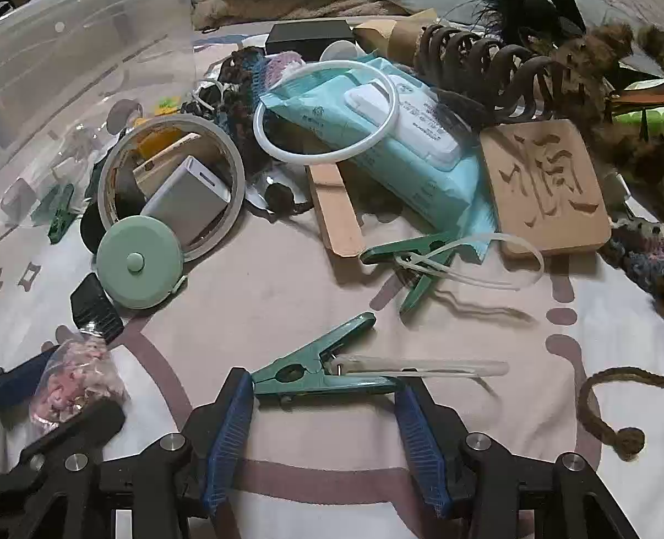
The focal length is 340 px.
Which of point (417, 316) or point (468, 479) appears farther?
point (417, 316)

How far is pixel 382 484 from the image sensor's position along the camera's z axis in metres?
0.093

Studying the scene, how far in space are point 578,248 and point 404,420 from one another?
123mm

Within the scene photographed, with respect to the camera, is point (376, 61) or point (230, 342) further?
point (376, 61)

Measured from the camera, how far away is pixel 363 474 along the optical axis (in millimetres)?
96

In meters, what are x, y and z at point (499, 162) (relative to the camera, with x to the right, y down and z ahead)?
(0.088, -0.057, 0.158)

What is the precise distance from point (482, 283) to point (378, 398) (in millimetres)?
73

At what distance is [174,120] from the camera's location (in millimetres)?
168

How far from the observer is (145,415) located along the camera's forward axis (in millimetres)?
116

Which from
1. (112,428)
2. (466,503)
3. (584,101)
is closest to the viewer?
(466,503)

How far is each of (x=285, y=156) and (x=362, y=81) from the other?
7.1cm

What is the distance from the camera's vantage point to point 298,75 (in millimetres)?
185

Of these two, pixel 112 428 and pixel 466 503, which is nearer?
pixel 466 503

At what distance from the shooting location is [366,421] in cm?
10.9

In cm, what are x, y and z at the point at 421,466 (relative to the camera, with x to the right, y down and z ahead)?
(2.5, 5.3, 8.0)

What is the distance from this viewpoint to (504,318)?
132 millimetres

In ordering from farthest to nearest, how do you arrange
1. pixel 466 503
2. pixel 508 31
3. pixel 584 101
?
pixel 508 31, pixel 584 101, pixel 466 503

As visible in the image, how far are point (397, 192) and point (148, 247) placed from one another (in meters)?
0.133

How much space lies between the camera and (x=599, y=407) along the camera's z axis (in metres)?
0.094

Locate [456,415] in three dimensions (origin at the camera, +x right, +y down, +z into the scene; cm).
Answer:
(3.6, 4.1, 8.6)

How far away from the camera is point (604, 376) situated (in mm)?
102

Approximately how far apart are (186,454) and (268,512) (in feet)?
0.133

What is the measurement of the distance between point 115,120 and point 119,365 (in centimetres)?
30.5
